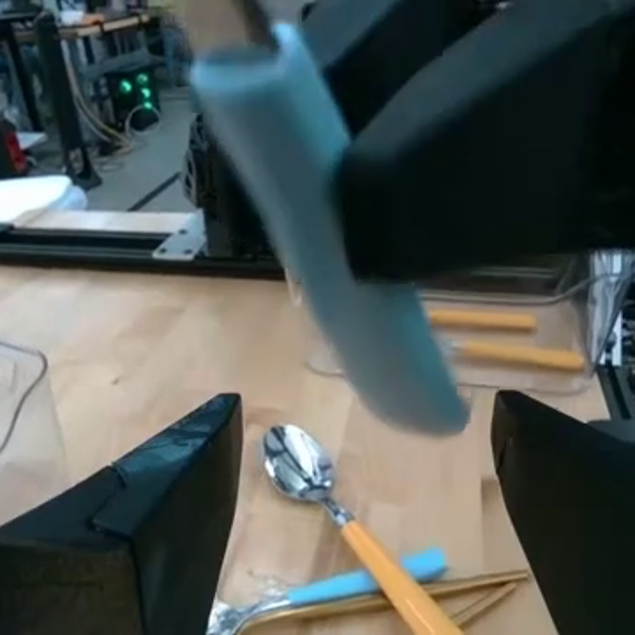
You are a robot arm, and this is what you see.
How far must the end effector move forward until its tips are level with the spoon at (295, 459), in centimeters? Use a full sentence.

The gripper's remaining advance to be level with the spoon at (295, 459) is 22.5 centimeters.

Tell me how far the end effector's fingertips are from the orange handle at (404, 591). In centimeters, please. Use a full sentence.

Right now, the orange handle at (404, 591) is 21.5 centimeters from the gripper tips.

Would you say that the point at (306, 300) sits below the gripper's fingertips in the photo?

No.

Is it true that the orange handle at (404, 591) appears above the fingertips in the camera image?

No.

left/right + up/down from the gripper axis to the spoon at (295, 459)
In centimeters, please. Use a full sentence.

Aligning the claw with the spoon at (295, 459) in the gripper's frame takes 1.8 centimeters left and 15.6 centimeters down.

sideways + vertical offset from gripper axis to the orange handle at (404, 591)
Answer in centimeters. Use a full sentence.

To line the gripper up with the orange handle at (404, 591) in its own frame, it should move 3.9 centimeters right and 16.9 centimeters down.

